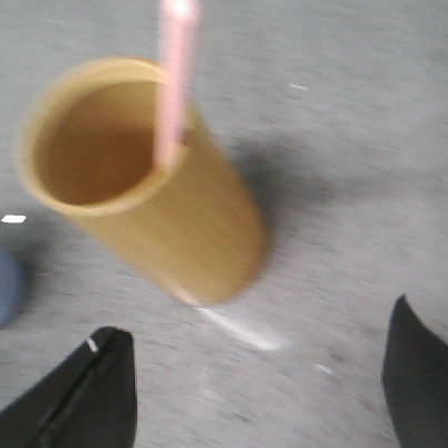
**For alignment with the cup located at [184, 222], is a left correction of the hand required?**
yes

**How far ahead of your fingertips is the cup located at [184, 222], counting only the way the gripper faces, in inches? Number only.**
5.5

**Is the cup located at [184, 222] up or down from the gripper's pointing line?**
down

